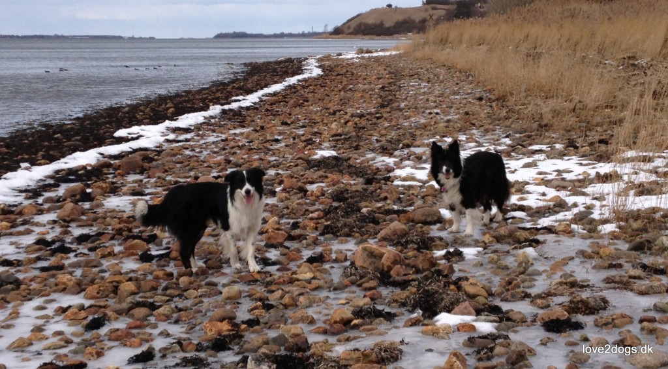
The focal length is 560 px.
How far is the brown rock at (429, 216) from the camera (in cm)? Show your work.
Endpoints: (411, 218), (443, 218)
True size: about 40.3 cm
Size in the image = 443 - 411 = 32 px
Depth = focal length * true size / size in the image = 560 * 40.3 / 32 = 705.2 cm
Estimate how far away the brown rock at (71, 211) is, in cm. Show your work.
Endpoints: (57, 213), (83, 212)
True size: about 35.8 cm
Size in the image = sqrt((83 - 57)^2 + (213 - 212)^2) = 26 px
Depth = focal length * true size / size in the image = 560 * 35.8 / 26 = 771.1 cm
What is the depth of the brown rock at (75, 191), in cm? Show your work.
Endpoints: (62, 196), (85, 186)
True size: about 39.0 cm
Size in the image = sqrt((85 - 62)^2 + (196 - 186)^2) = 25 px
Depth = focal length * true size / size in the image = 560 * 39.0 / 25 = 873.6 cm
